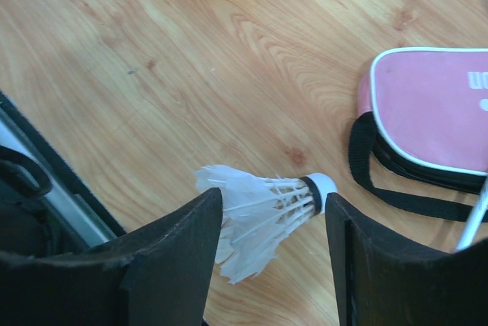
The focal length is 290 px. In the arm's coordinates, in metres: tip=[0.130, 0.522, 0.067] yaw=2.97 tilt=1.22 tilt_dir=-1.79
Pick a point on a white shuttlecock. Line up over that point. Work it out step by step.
White shuttlecock: pixel (261, 203)
Going straight down, the gripper lands at: (271, 199)
Offset right in the picture ≈ -0.006 m
Offset up in the picture ≈ -0.003 m
Picture right, in the arm's axes = (cos(yaw), sin(yaw)) = (cos(2.97), sin(2.97)) = (-0.985, 0.171)
Picture up, in the arm's axes = (-sin(yaw), cos(yaw)) = (-0.171, -0.985)
Move = offset right · picture right + offset up · picture up = -0.006 · (-0.985, 0.171) + (-0.003) · (-0.171, -0.985) = (0.006, 0.002) m
New position = tip + move = (0.130, 0.522) + (0.006, 0.002) = (0.136, 0.524) m
Distance to move = √(0.006² + 0.002²) = 0.006 m
Lined up to begin with (within 0.02 m)? 0.006 < 0.02, so yes
